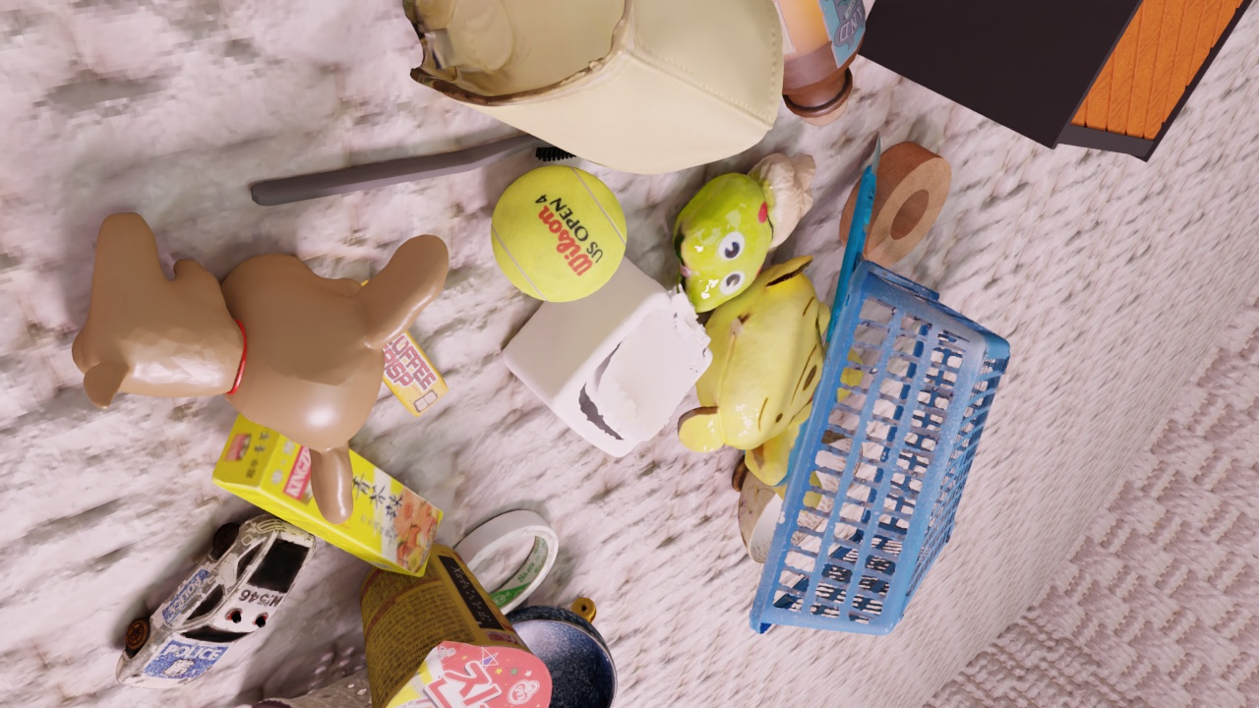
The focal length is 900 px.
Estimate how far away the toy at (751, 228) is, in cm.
55.8
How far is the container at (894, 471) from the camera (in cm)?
71.4
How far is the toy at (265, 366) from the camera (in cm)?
34.1
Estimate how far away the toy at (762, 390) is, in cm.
65.8
